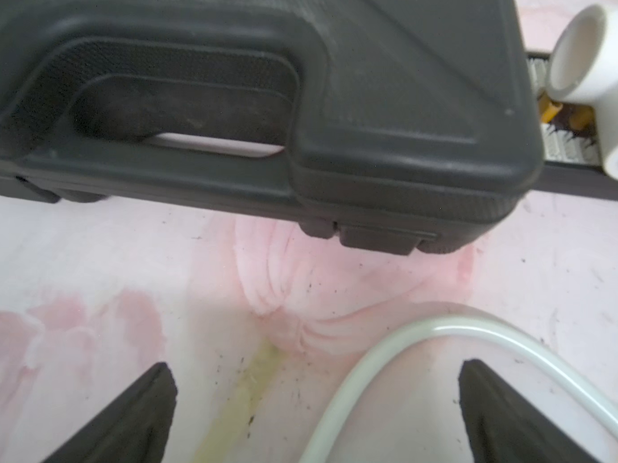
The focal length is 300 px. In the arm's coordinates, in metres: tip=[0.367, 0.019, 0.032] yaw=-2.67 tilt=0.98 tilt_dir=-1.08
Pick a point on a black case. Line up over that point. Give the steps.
Black case: at (219, 62)
Going straight down, the gripper lands at: (318, 379)
Offset right in the picture ≈ -0.032 m
Offset up in the picture ≈ 0.089 m
Picture right, in the arm's axes = (cos(yaw), sin(yaw)) = (cos(-2.67), sin(-2.67)) = (-0.891, -0.454)
Picture up, in the arm's axes = (-sin(yaw), cos(yaw)) = (0.454, -0.891)
Move = offset right × picture right + offset up × picture up = -0.032 × (-0.891, -0.454) + 0.089 × (0.454, -0.891) = (0.069, -0.065) m
New position = tip + move = (0.367, 0.019) + (0.069, -0.065) = (0.436, -0.046) m
Distance to move = √(0.069² + (-0.065)²) = 0.095 m
Already lined up (within 0.02 m)? 0.095 ≥ 0.02, so no
